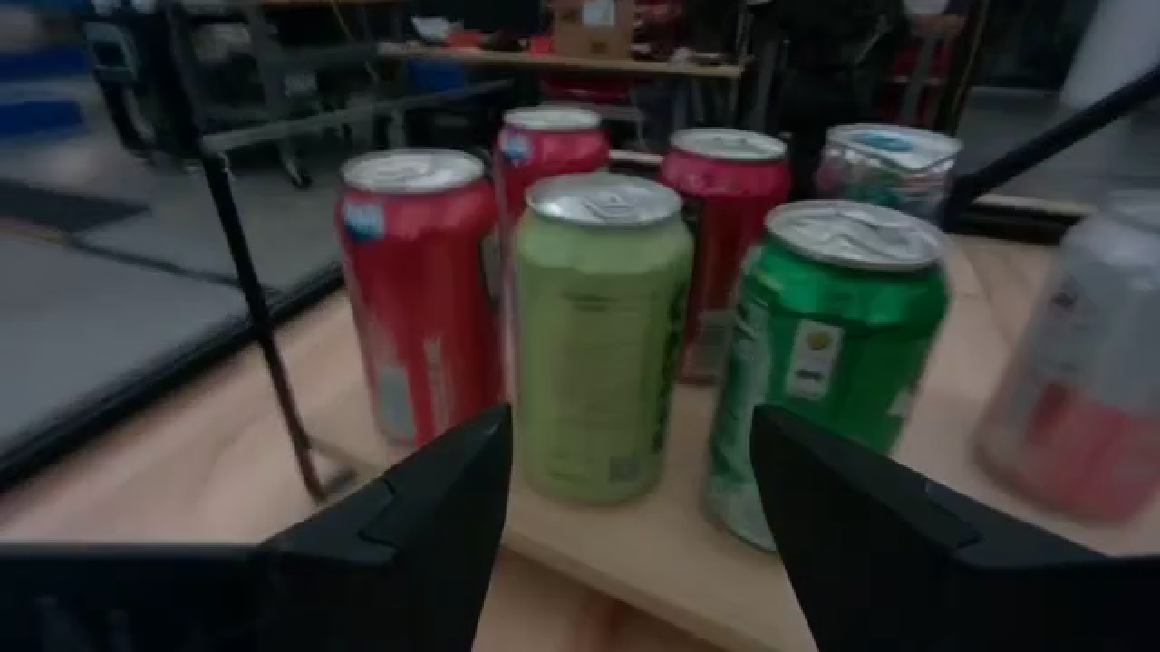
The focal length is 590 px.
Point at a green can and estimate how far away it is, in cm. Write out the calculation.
Position in the image: (843, 297)
Opposite edges: (731, 342), (909, 409)
Size in the image = sqrt((909 - 731)^2 + (409 - 342)^2) = 190 px
True size ≈ 5.8 cm
Distance = focal length * true size / size in the image = 590 * 5.8 / 190 = 18.0 cm
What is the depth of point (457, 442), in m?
0.086
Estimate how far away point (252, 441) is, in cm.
33.8
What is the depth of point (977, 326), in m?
0.469
